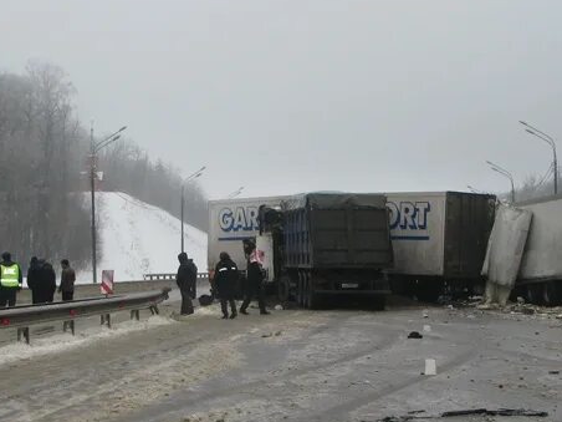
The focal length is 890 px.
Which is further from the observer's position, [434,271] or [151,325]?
[434,271]

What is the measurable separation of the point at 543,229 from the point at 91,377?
17.7 meters

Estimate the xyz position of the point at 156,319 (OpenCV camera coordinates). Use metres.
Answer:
(-3.11, 2.70, 22.17)

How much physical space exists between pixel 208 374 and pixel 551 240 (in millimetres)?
16411

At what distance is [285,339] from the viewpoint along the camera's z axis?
1628 cm

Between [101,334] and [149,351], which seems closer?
[149,351]

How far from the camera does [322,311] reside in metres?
25.0

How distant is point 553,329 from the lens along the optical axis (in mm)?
18449

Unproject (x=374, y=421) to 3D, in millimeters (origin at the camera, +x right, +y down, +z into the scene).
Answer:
(853, 1910, 8027)

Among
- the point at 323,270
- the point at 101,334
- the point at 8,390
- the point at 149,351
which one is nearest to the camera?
the point at 8,390

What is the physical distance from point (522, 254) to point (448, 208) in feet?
8.59

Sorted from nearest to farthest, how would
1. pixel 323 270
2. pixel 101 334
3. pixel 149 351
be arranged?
pixel 149 351
pixel 101 334
pixel 323 270

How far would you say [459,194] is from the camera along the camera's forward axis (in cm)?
2763

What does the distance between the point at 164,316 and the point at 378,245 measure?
20.9ft

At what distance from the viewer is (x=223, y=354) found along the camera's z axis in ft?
45.0

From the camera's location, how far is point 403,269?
27.9 meters

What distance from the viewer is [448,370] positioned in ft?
38.2

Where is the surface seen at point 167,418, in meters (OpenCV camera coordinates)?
(-1.05, 1.92, 8.20)

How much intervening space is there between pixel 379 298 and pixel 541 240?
5.04 metres

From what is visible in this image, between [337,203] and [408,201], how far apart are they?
318cm

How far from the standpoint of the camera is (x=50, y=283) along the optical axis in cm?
2157

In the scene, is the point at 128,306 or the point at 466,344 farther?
the point at 128,306

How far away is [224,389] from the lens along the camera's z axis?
33.0 feet
